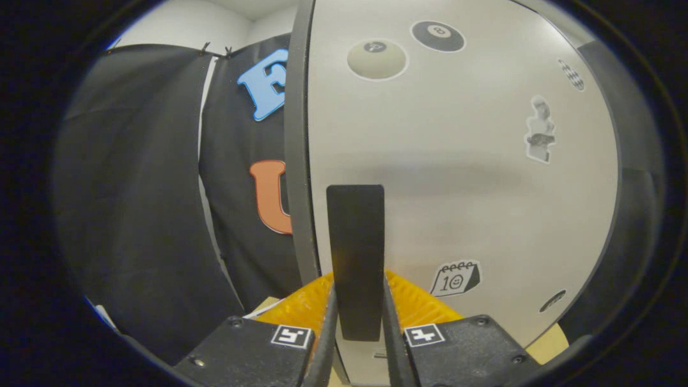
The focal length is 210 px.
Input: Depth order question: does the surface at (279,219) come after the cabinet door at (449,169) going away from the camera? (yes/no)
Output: Yes
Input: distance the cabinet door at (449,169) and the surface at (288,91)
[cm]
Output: Approx. 15.4 centimeters
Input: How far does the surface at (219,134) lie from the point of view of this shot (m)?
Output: Approx. 0.673 meters
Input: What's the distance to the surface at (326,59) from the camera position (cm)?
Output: Approx. 14.6 centimeters
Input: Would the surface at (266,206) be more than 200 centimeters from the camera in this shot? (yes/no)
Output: No
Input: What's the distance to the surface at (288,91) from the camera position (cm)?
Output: Approx. 15.8 centimeters
